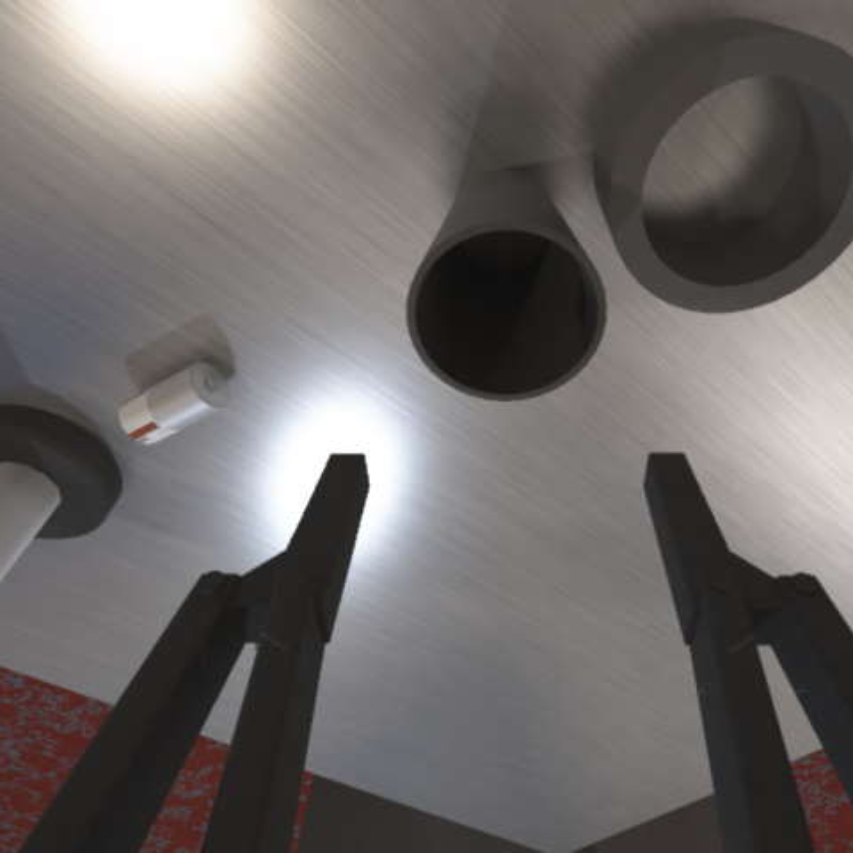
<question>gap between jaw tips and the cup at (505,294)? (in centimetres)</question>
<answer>14.9 cm</answer>
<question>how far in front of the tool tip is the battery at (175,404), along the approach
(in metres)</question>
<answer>0.145 m</answer>
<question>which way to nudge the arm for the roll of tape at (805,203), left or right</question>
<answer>right</answer>
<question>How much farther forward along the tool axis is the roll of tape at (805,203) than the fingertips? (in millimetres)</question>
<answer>149 mm</answer>
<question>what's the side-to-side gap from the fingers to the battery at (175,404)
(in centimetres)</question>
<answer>16.6 cm to the left</answer>
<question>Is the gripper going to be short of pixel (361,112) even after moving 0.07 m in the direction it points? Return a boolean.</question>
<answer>true</answer>
